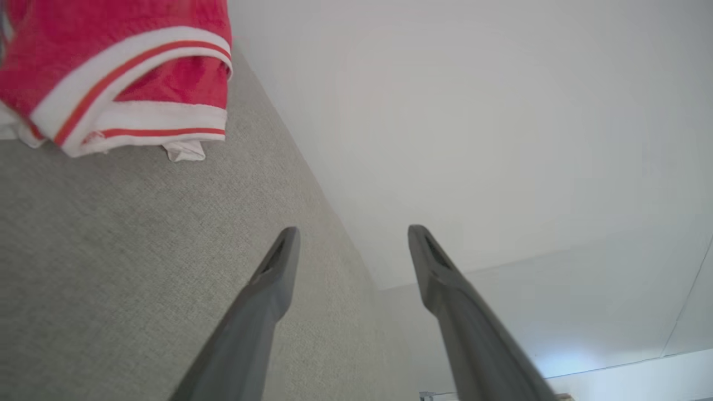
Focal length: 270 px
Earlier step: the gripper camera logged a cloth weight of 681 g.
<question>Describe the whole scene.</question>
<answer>A red cloth with white and orange striped edging lies crumpled on a grey, textured surface at the upper left. Two dark gripper fingers reach in from the bottom, with nothing between them. Plain white walls fill the right side, and a few partly cut-off items show at the bottom edge.</answer>
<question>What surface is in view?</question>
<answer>A grey, textured, carpet-like surface</answer>
<question>please estimate depth for the spot at pixel (470, 49)
I need it in centimetres. A rough figure will do. Digits only.</question>
<answer>45</answer>
<question>Can you tell how far the garment near (111, 66) is from the camera? I need it in centimetres. A rough figure will do. Digits only.</question>
<answer>13</answer>
<question>When you look at this picture and think about how far things are from the camera, which would you say is nearer, the spot at pixel (268, 188) or the spot at pixel (66, 331)?</question>
<answer>spot at pixel (66, 331)</answer>
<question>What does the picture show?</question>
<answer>A tilted view past two open gripper fingers of a red cloth with striped trim on a grey surface beside a white wall.</answer>
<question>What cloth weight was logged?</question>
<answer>681 g</answer>
